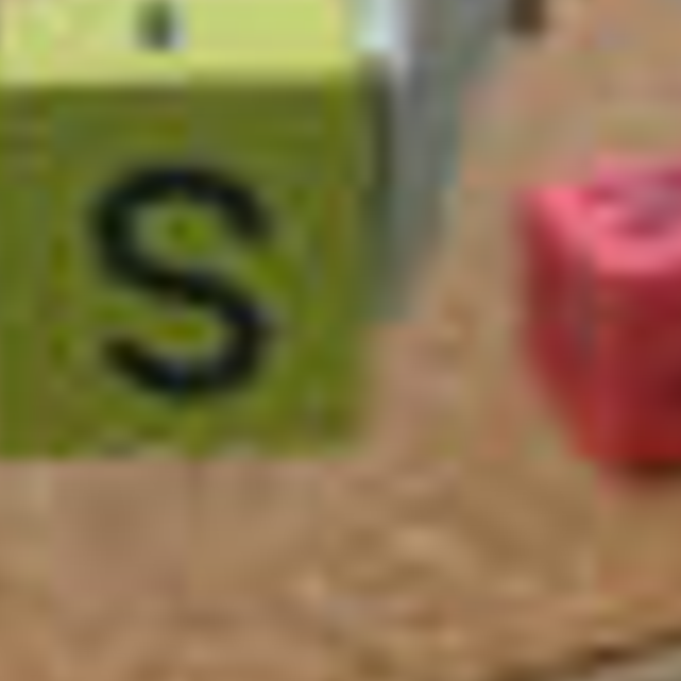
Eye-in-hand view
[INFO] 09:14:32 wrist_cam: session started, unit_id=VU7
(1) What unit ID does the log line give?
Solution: The log line gives the unit ID as VU7.
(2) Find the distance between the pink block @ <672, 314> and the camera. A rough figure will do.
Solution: 0.25 metres
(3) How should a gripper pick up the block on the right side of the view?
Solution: Close the jaws gently on two opposite side faces, then lift it straight up.
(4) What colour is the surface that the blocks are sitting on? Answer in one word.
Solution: Brown
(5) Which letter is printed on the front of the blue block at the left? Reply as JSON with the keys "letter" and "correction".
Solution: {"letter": "S", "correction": "The block at the left is green, not blue."}
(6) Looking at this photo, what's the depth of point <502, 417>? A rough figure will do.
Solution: 0.29 metres
